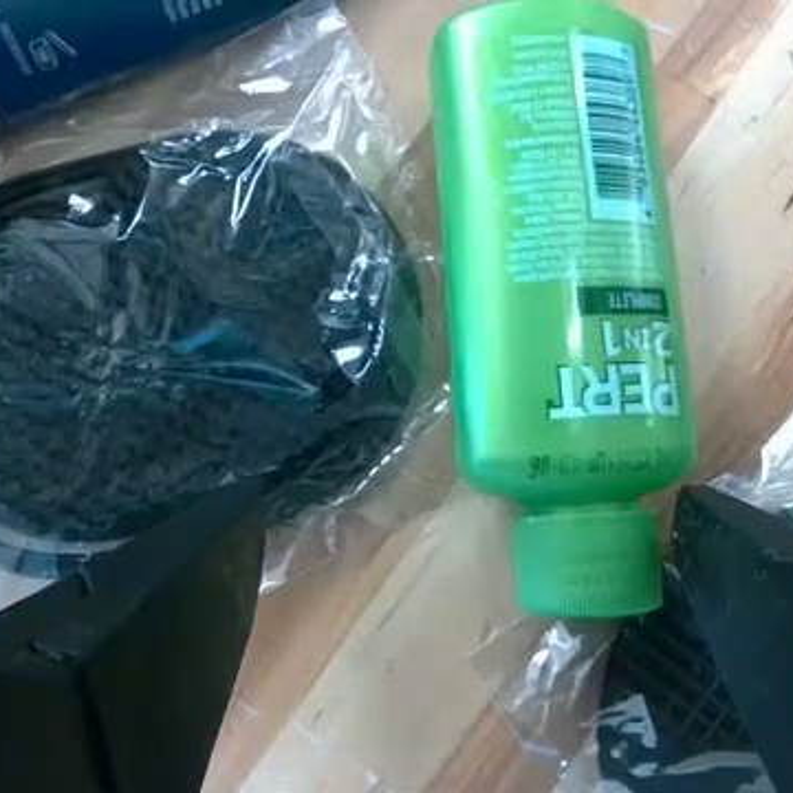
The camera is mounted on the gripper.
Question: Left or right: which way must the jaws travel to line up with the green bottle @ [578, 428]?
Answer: Right, as far as I can tell.

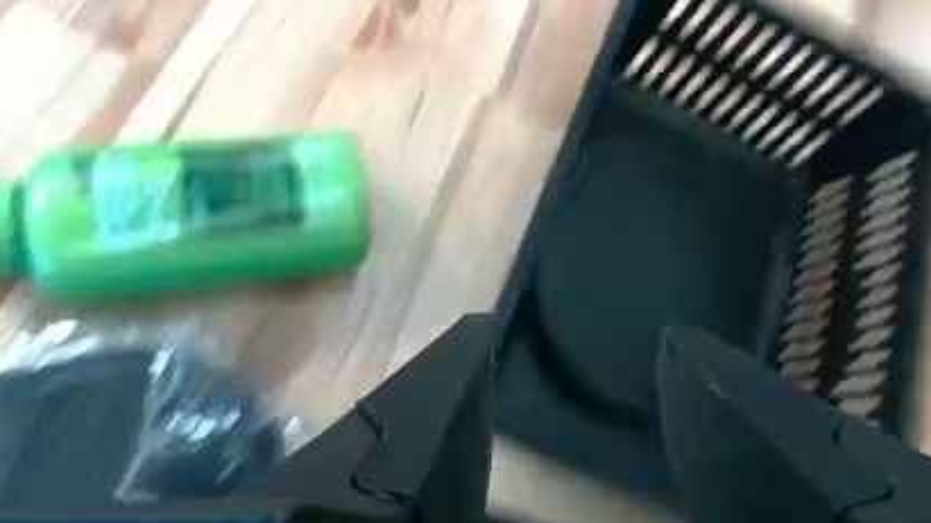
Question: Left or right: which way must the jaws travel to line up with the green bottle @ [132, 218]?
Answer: Left, as far as I can tell.

